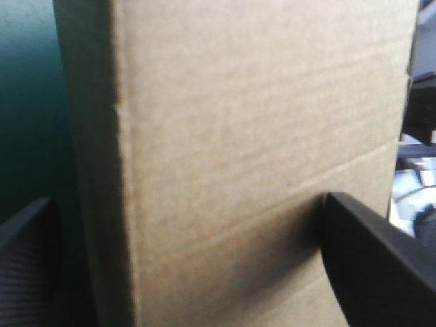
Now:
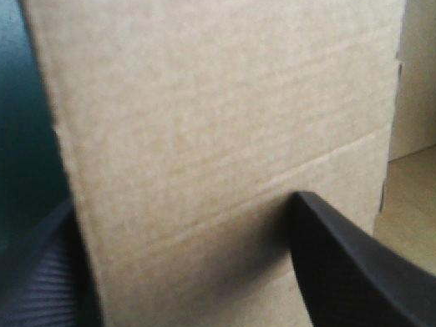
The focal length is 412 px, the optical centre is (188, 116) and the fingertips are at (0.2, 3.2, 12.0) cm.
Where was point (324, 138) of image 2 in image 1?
[347, 145]
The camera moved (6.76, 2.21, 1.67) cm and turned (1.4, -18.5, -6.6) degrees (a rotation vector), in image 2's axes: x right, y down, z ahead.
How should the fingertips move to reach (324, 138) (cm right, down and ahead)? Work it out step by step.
Match in image 1: (347, 145)
Lens distortion: small
Corrected for the turn = (347, 145) rotated by (-1.4, 18.5, 6.6) degrees = (523, 193)
Disparity in x = 523 - 324 = 199 px
Pixels from centre = 523 - 188 = 335 px
Depth = (focal length * move right - pixels from centre * move ahead) / disparity = (412 * 6.76 - 335 * 1.67) / 199 = (2785.12 - 559.45) / 199 = 2225.67 / 199 = 11.2 cm
Right of the camera = (x - centre x) * depth / focal length = (324 - 188) * 11.2 / 412 = 3.7 cm
Down from the camera = (y - centre y) * depth / focal length = (138 - 116) * 11.2 / 412 = 0.6 cm
From the fingertips = (right, down, depth) - fingertips = (3.7, 0.6, 11.2) - (0.2, 3.2, 12.0) = (3.5, -2.6, -0.8) cm
Between the fingers? no
